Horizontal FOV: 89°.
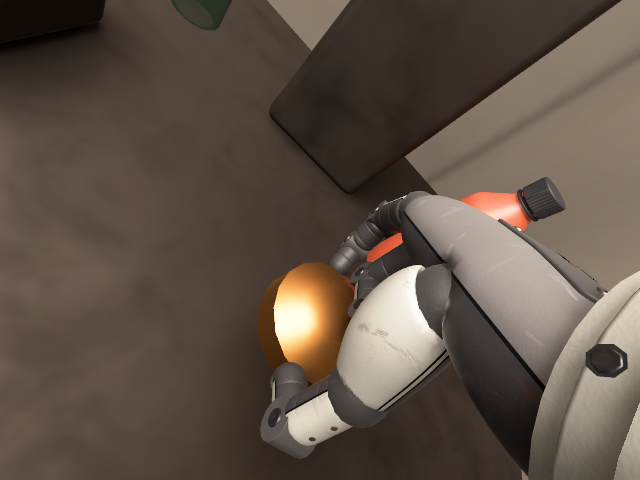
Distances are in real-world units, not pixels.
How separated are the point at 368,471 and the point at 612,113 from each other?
2.931ft

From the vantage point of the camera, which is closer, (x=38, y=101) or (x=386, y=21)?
(x=38, y=101)

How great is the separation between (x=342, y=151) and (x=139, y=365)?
0.764 feet

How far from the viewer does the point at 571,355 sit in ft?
0.141

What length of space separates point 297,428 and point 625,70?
111.9 centimetres

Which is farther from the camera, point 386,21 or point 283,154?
point 283,154

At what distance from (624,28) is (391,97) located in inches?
36.38

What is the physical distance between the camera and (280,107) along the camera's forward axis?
30.0cm

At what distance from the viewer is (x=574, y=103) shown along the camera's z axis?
85.2cm

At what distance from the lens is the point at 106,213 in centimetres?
18.8

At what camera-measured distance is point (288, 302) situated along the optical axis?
0.132 m

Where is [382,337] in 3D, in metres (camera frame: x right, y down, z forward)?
(0.015, 0.023, 0.077)

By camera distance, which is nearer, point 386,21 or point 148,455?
point 148,455

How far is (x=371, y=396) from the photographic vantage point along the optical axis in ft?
0.271

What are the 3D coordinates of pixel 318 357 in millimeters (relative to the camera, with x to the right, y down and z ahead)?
(-1, 46, 128)

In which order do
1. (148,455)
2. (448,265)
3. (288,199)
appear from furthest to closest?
(288,199), (148,455), (448,265)

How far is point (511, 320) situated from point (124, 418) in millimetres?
177

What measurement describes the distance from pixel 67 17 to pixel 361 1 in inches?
7.59

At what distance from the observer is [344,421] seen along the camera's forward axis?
0.297 feet

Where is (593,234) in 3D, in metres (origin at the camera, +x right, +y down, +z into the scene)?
(0.453, -0.009, 0.538)

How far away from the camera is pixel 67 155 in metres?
0.188

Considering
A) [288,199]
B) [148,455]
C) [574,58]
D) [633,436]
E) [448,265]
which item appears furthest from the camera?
[574,58]

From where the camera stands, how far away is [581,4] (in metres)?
0.190
